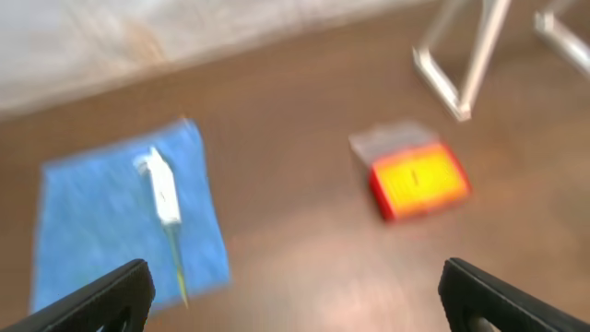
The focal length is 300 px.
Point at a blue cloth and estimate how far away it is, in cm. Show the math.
Pixel: (83, 212)
Edges: (34, 243), (214, 206)
Size in the image = √((214 - 34)² + (243 - 206)²) = 184 px
Real size ≈ 29.7 cm
Depth = focal length × real size / size in the image = 300 × 29.7 / 184 = 48.4 cm
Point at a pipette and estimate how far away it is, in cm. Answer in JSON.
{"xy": [165, 188], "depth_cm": 48.3}
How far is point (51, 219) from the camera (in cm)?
50.0
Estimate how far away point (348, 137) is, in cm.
54.6
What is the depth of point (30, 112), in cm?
62.4
